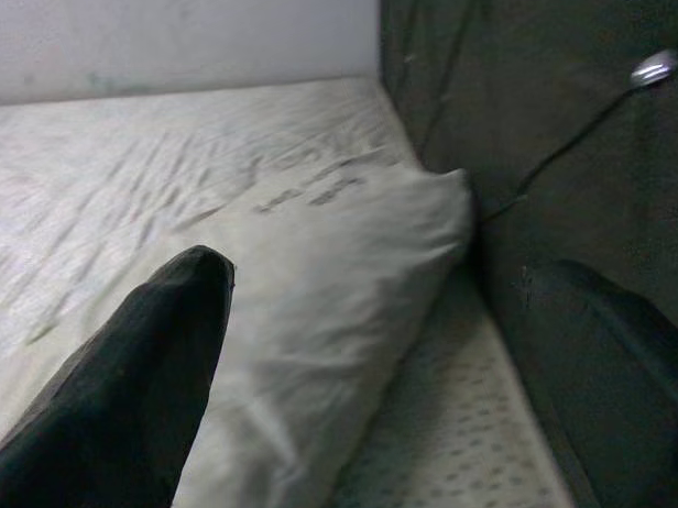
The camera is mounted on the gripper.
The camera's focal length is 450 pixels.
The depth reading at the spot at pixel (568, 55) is 34.0 cm.
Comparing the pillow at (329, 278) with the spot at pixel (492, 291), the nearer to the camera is the pillow at (329, 278).
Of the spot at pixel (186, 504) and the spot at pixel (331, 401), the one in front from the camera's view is the spot at pixel (186, 504).
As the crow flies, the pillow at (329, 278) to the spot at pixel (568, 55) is 26.7 cm.
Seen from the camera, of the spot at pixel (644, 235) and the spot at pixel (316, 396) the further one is the spot at pixel (316, 396).
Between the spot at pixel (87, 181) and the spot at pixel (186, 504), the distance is 83.7 cm.
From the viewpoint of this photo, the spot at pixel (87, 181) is 93.2 cm away.
